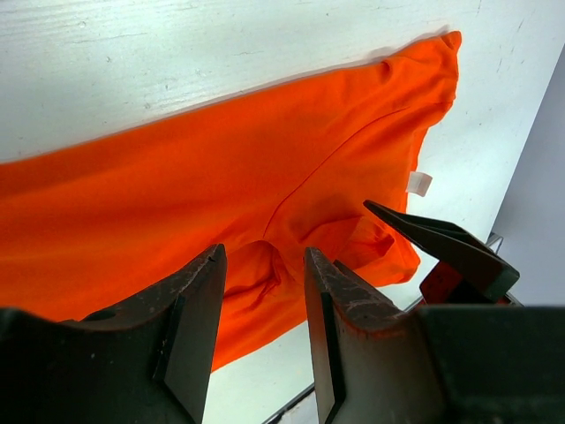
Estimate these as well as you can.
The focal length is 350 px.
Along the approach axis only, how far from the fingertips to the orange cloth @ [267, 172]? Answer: 0.091m more.
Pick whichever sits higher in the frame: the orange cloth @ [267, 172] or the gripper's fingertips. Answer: The orange cloth @ [267, 172] is higher in the frame.
